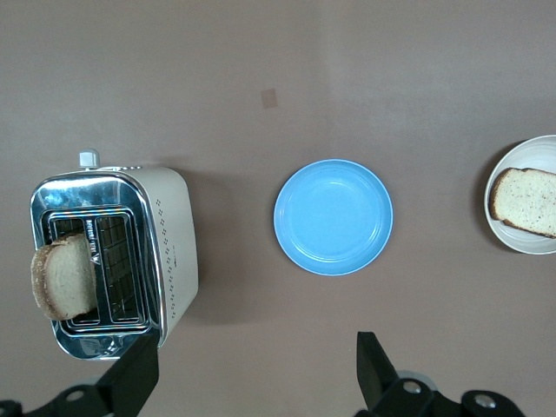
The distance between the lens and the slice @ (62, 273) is 398 millimeters.
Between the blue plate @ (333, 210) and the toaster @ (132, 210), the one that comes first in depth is the toaster.
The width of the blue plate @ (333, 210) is 199 millimeters.
